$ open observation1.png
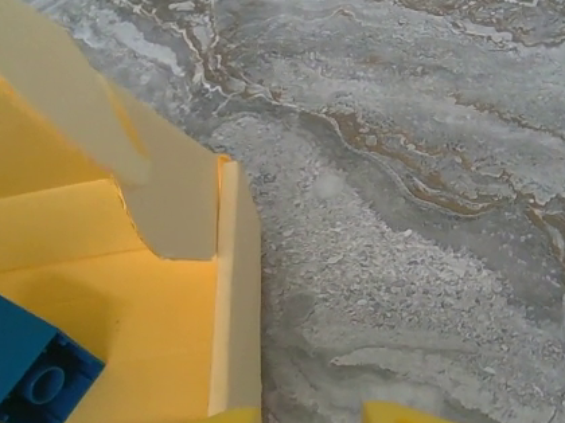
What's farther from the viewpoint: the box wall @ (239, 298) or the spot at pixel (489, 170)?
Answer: spot at pixel (489, 170)
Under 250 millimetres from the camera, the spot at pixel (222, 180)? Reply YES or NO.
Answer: YES
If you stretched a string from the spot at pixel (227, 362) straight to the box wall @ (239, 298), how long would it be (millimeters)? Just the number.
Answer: 24
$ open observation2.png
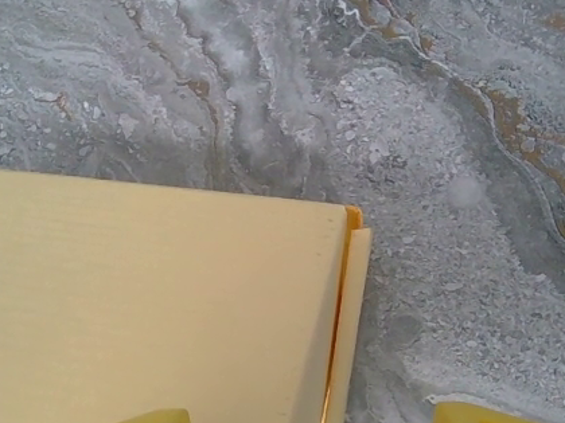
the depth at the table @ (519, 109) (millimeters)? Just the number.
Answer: 191
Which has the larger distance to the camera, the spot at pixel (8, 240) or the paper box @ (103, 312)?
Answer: spot at pixel (8, 240)
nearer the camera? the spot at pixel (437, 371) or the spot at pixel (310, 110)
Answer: spot at pixel (437, 371)
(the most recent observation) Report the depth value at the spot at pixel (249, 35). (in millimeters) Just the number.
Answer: 220
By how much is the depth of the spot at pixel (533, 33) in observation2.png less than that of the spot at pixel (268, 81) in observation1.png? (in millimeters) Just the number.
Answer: 64
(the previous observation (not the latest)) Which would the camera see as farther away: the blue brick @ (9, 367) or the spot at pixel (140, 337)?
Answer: spot at pixel (140, 337)
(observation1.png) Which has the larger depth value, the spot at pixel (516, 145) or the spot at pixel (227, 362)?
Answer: spot at pixel (516, 145)
